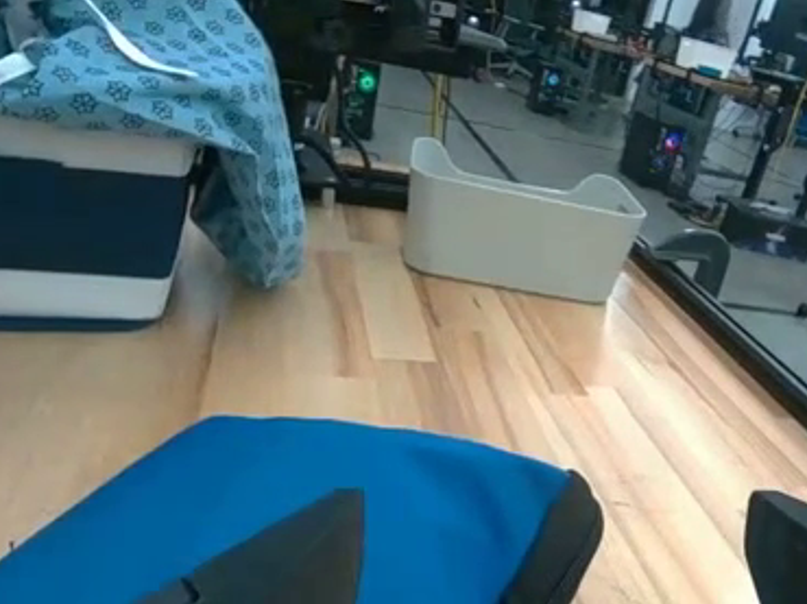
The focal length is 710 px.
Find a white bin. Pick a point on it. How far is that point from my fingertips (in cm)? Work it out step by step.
Where the fingertips would meet: at (571, 516), depth: about 10.9 cm
White bin: at (500, 234), depth: about 55.9 cm
Forward = object depth - fingertip depth = 55.9 - 10.9 = 45.0 cm
Right of the fingertips: about -1.2 cm
Down from the fingertips: about -14.7 cm
Distance = sqrt(forward^2 + right^2 + down^2) = sqrt(45.0^2 + (-1.2)^2 + (-14.7)^2) = 47.4 cm
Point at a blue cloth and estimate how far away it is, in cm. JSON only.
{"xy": [456, 496], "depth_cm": 23.2}
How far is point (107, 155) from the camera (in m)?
0.347
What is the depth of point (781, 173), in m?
4.534
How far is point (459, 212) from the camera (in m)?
0.547
